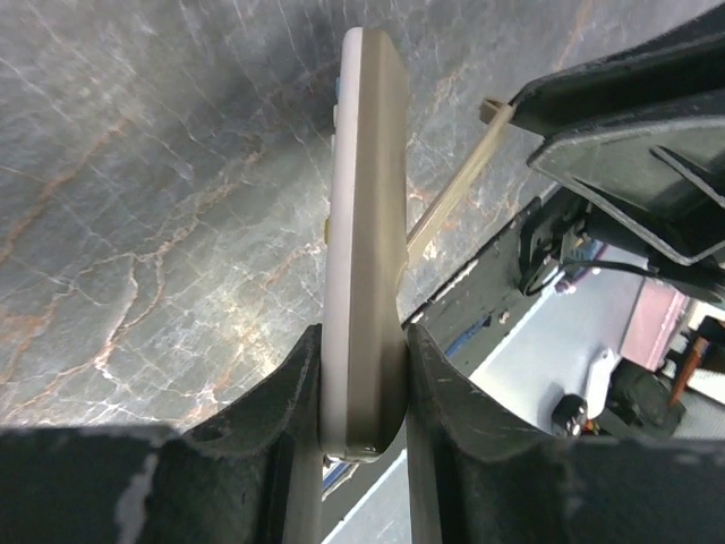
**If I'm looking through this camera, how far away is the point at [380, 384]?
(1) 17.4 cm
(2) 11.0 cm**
(2) 11.0 cm

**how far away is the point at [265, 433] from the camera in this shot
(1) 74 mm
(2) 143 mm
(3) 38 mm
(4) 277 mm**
(1) 74 mm

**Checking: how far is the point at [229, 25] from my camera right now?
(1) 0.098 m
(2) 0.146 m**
(2) 0.146 m

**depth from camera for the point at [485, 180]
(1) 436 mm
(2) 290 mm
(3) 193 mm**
(2) 290 mm

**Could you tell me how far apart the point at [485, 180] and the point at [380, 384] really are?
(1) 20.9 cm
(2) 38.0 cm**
(1) 20.9 cm

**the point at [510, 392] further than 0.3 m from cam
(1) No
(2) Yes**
(2) Yes

